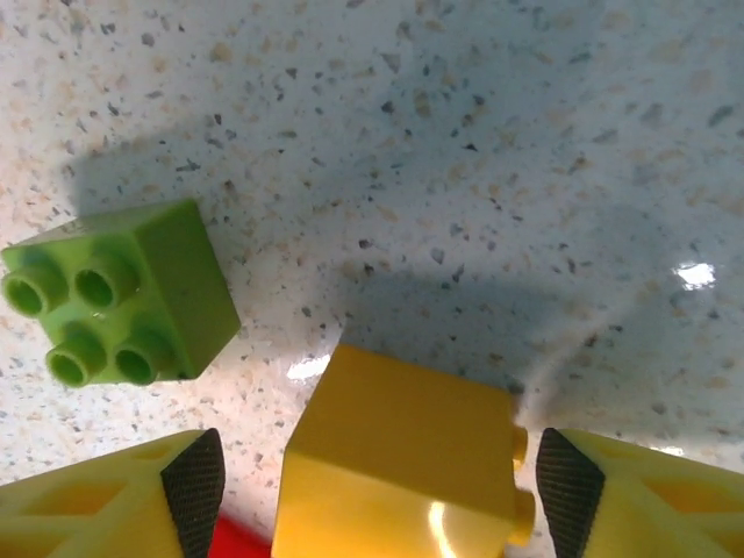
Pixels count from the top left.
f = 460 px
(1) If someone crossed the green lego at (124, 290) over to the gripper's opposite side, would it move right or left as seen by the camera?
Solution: right
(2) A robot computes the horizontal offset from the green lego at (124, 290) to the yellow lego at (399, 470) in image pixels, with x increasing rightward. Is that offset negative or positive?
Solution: positive
